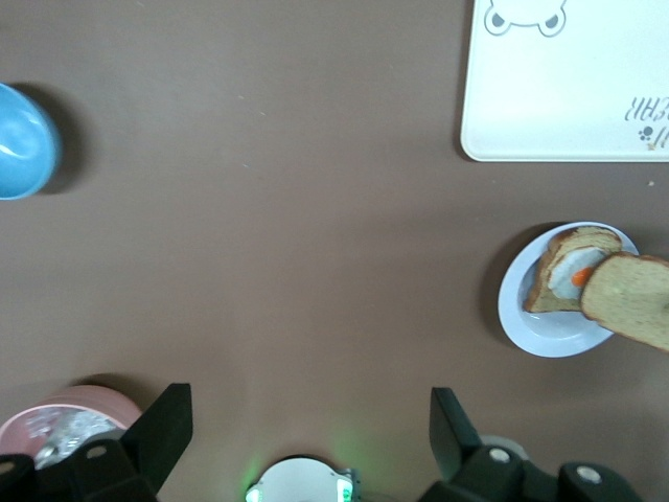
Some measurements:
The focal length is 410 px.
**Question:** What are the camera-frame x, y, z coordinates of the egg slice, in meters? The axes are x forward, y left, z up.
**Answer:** (0.577, -0.330, -0.035)

